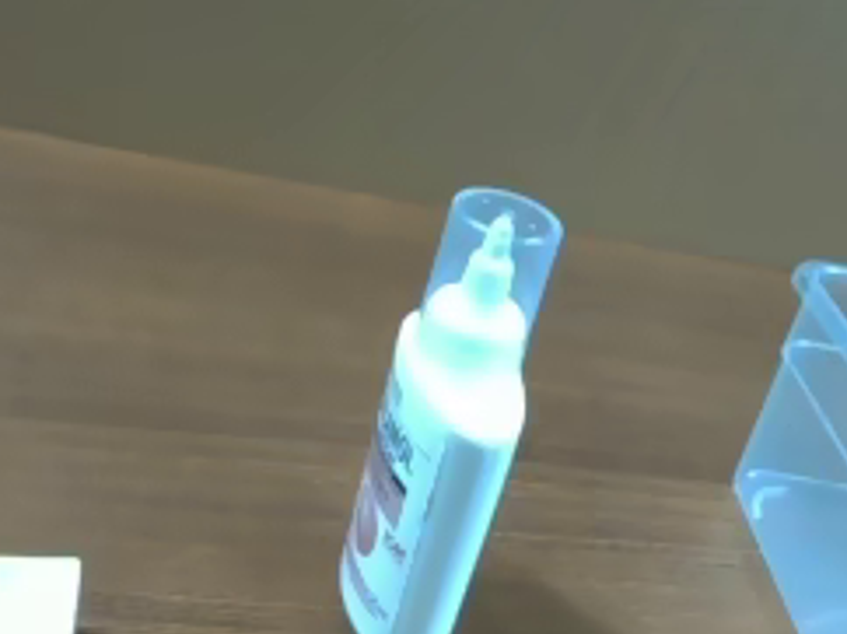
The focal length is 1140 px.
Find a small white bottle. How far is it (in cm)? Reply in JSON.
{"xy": [439, 446], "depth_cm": 28.9}
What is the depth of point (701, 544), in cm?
42.7
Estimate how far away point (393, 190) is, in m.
0.618
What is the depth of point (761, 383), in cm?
55.5
